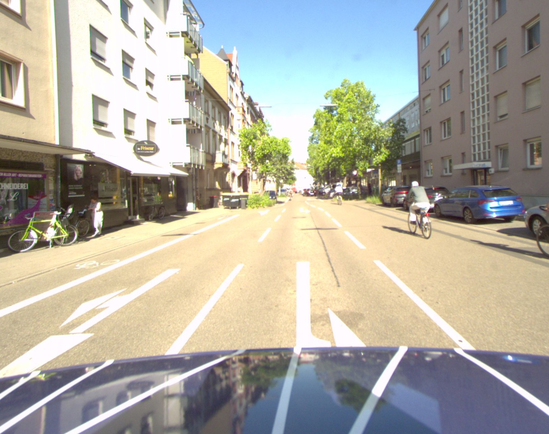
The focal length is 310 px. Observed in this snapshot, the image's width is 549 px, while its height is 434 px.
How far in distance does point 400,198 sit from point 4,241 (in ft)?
66.7

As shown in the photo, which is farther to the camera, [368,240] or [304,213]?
[304,213]

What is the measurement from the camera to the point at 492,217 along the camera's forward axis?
10.7 m

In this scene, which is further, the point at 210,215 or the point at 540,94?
the point at 210,215

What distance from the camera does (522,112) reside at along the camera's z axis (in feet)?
45.9

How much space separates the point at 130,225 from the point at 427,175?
23448 mm

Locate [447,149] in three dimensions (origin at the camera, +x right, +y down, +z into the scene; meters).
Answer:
(12.92, -4.99, 22.00)

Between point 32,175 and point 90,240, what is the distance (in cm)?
297

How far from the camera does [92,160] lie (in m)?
12.8

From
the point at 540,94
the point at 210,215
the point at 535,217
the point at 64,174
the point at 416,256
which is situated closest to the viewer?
the point at 416,256

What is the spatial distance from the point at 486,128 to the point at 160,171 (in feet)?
59.7

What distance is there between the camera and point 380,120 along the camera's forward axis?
27.3 m

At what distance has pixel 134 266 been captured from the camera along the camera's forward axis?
7.88 m

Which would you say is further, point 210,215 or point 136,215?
point 210,215

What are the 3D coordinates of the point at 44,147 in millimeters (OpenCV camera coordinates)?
(-6373, -1971, 9164)

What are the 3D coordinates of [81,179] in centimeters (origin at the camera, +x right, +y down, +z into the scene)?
(-717, -146, 1230)

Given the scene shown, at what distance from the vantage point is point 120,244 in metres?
11.2

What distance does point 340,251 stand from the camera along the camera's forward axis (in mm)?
8059

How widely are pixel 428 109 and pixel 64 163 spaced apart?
25.9 meters

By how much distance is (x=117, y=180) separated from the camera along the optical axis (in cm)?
1493

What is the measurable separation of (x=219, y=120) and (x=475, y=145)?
79.1ft

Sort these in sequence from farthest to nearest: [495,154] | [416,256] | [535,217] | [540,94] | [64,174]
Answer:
[495,154] → [540,94] → [64,174] → [535,217] → [416,256]

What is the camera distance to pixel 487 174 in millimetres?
17594
